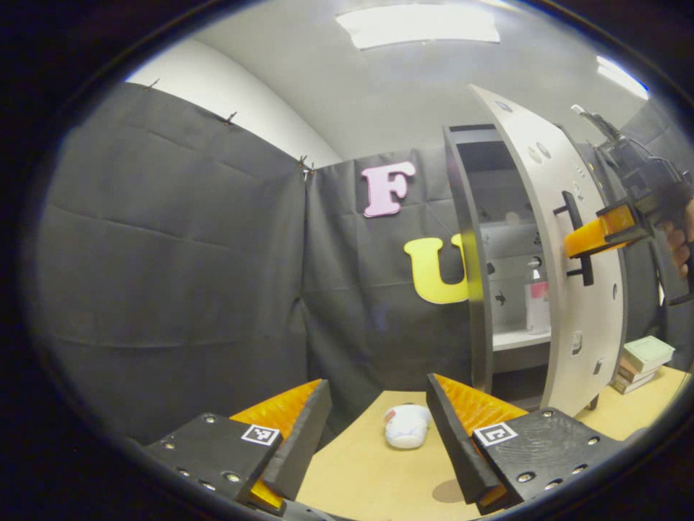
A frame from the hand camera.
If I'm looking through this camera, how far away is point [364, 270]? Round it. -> approximately 1.1 m
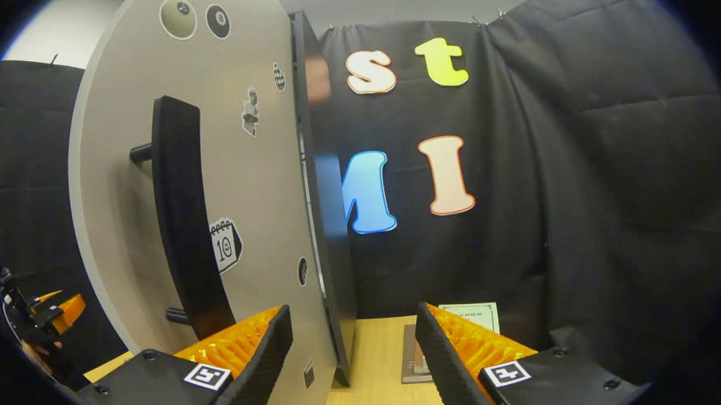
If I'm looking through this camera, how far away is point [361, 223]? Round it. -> approximately 0.8 m
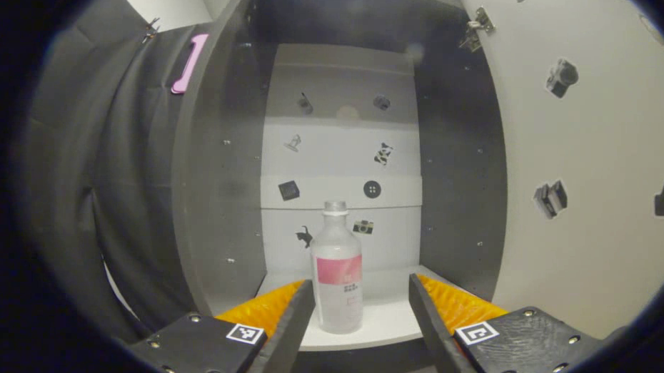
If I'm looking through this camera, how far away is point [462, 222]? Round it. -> approximately 0.4 m
